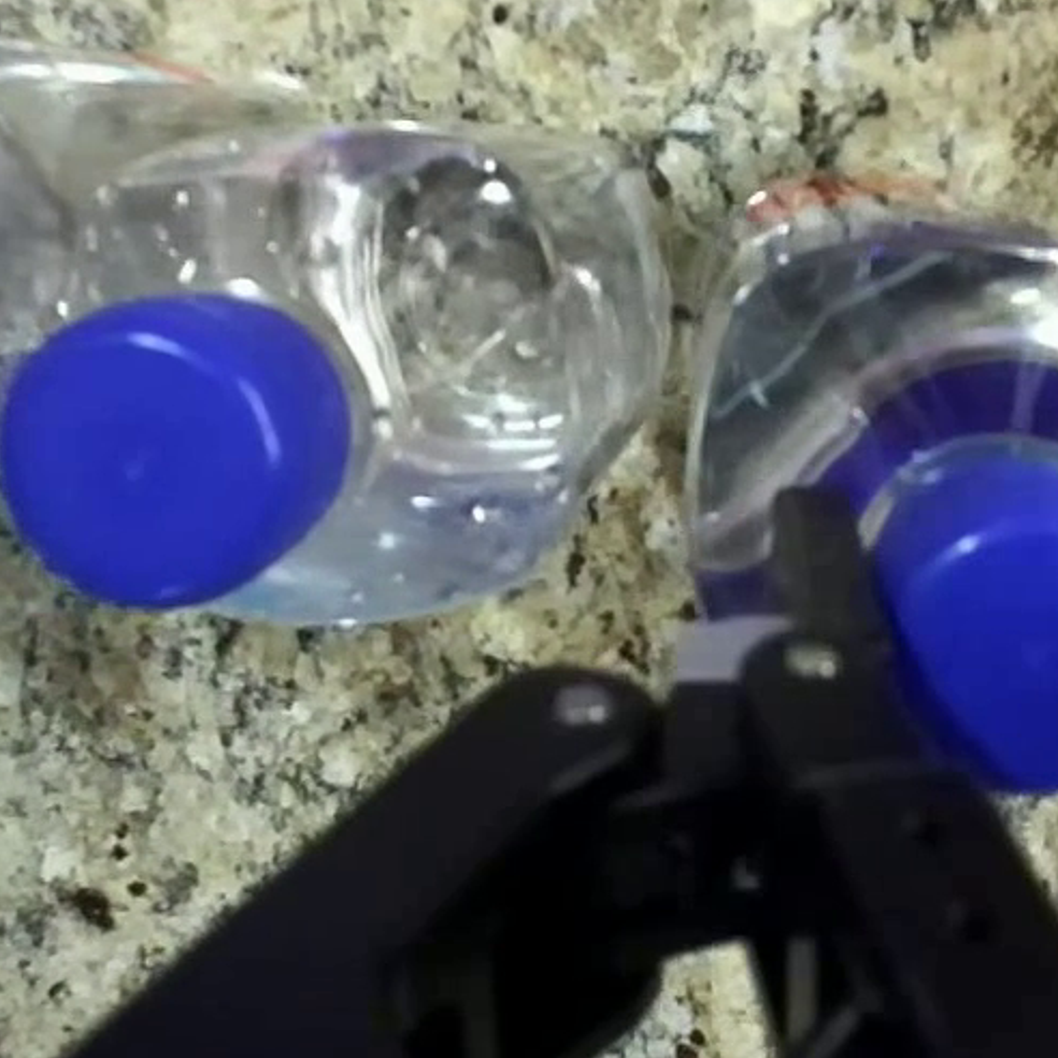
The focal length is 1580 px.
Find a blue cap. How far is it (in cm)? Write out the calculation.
Position in the image: (181, 394)
Edge pixels: (1, 451), (349, 451)
Apparent span = 349 - 1 = 348 px
Real span: about 3.3 cm
Depth = focal length * real span / apparent span = 1580 * 3.3 / 348 = 15.0 cm
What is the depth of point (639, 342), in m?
0.260
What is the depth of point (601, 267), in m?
0.229
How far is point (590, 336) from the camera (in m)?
0.216
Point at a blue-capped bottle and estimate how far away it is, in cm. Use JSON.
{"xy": [945, 366], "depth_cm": 18.0}
